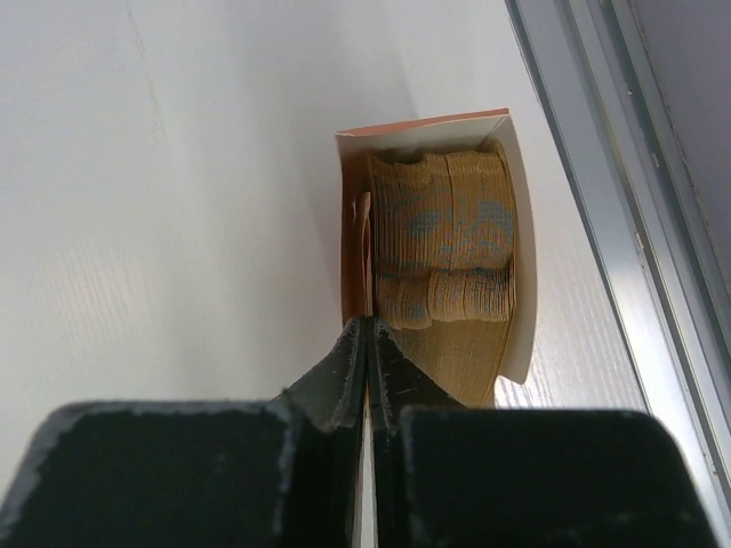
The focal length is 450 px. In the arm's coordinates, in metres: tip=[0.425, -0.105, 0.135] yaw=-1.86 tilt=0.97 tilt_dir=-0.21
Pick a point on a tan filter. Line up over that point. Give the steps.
Tan filter: pixel (446, 206)
Where the gripper would land: (392, 319)
Offset right in the image ~ 0.026 m
Offset up in the image ~ 0.039 m
Image right, in the arm's axes = (cos(yaw), sin(yaw)) = (cos(-1.86), sin(-1.86)) = (-0.285, -0.958)
Image up, in the arm's axes = (-sin(yaw), cos(yaw)) = (0.958, -0.285)
Move = offset right * image right + offset up * image up = 0.026 * (-0.285, -0.958) + 0.039 * (0.958, -0.285) = (0.030, -0.036) m
New position = tip + move = (0.425, -0.105) + (0.030, -0.036) = (0.455, -0.141) m
Distance to move = sqrt(0.030**2 + (-0.036)**2) = 0.047 m
Lined up to begin with (within 0.02 m)? 0.047 >= 0.02, so no
